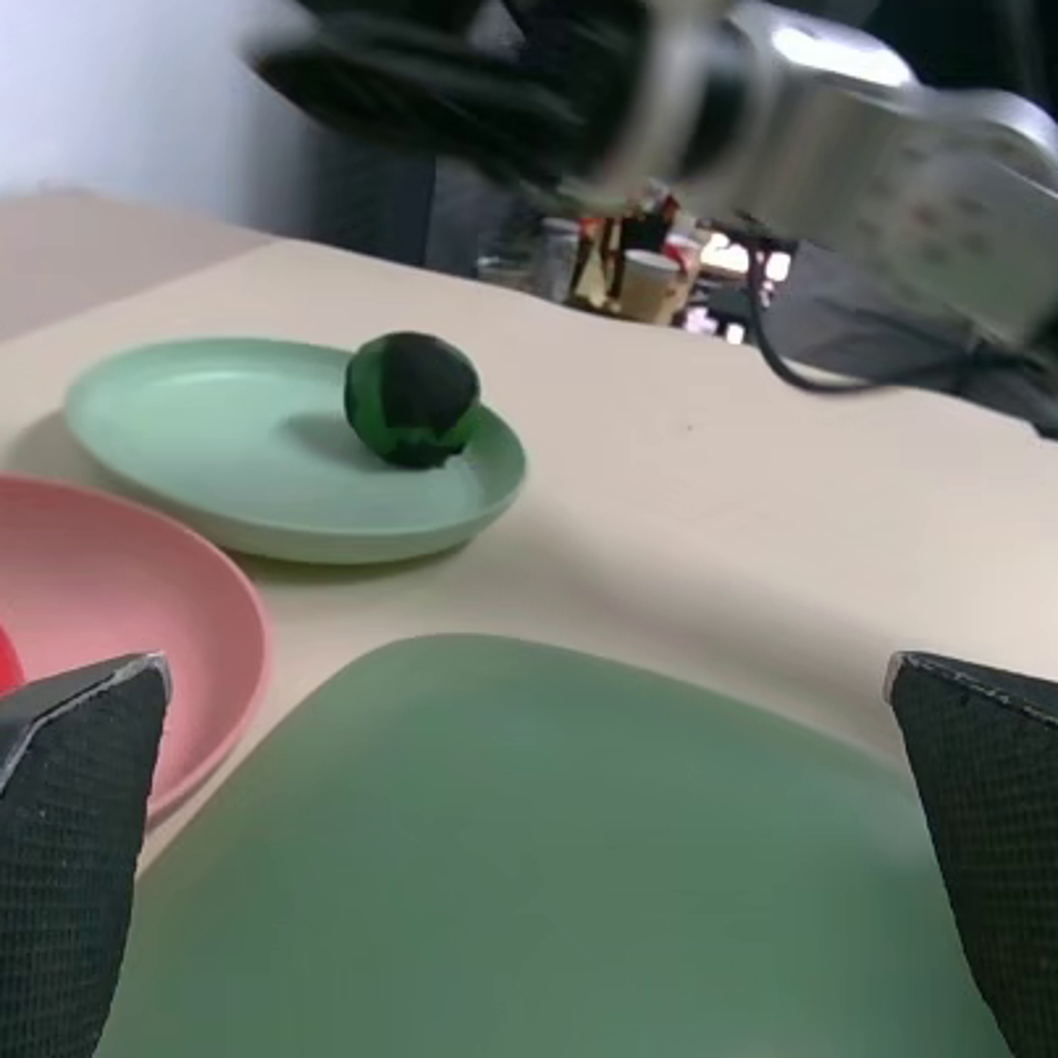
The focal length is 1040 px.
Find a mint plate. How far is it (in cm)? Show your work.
Location: (227, 465)
Opposite edges: (66, 423), (524, 482)
Size in pixels = √((524 − 66)² + (482 − 423)²) = 462 px
Physical size ≈ 19.1 cm
Distance from the camera = focal length × physical size / size in pixels = 1040 × 19.1 / 462 = 43.0 cm
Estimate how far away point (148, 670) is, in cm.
9.8
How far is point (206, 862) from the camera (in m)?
0.257
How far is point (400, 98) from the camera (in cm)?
26.2
